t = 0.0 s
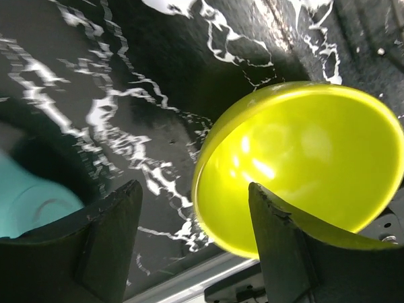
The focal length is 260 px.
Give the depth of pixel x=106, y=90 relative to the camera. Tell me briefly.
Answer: It's 16.2 cm away.
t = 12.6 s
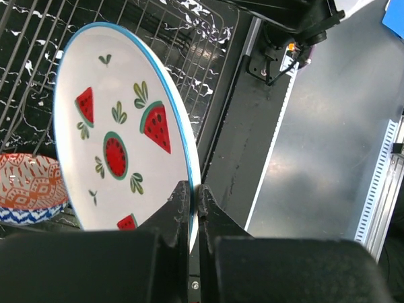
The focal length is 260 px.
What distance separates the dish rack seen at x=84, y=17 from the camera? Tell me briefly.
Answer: I'd say 40.5 cm.
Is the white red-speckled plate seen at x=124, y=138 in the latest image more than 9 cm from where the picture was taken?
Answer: Yep
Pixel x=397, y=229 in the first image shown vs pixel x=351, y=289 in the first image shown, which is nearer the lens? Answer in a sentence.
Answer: It looks like pixel x=351, y=289 in the first image shown is nearer.
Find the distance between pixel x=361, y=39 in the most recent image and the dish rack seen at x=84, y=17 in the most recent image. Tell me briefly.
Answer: It comes to 62.2 cm.
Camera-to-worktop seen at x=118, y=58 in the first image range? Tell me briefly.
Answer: Somewhere near 15.3 cm.
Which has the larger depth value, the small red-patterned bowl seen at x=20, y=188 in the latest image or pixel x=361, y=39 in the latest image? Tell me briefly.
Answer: The farther one is pixel x=361, y=39 in the latest image.
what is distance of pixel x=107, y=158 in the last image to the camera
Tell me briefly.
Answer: About 22.7 cm.
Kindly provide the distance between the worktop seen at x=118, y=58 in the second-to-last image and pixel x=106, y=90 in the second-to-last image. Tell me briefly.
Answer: Approximately 2.2 cm.
